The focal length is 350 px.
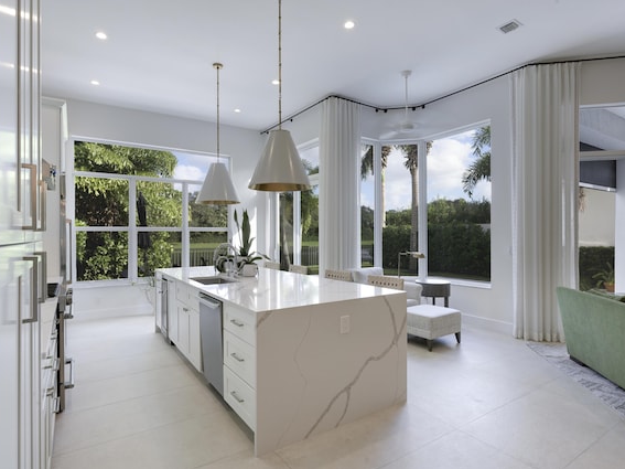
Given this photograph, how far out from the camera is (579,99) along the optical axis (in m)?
4.30

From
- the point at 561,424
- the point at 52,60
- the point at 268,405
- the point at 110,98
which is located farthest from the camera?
the point at 110,98

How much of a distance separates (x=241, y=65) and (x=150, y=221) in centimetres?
319

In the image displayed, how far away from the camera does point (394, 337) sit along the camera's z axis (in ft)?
8.73

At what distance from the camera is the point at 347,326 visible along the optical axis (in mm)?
2396

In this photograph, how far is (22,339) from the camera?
0.98 metres

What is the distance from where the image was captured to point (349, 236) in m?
5.48

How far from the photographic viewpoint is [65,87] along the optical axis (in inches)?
190

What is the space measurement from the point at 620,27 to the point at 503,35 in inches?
42.4

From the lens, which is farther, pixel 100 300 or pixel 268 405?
pixel 100 300

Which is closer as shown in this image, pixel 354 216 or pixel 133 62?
pixel 133 62

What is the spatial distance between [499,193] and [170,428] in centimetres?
461

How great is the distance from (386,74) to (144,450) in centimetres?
469

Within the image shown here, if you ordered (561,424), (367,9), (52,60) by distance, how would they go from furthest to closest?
(52,60), (367,9), (561,424)

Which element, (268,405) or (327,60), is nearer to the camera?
(268,405)

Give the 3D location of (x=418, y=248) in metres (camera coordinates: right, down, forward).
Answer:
(1.74, 0.24, 5.90)

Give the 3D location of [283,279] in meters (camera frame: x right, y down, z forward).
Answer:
(-0.29, 0.45, 3.48)

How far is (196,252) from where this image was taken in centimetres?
654

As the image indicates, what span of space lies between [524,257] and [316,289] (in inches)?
118

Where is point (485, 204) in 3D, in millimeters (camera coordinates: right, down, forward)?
(2474, -426, 5165)

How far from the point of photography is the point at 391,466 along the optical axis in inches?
78.2

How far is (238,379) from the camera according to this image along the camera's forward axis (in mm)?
2295

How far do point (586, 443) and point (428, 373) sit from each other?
1.25 m
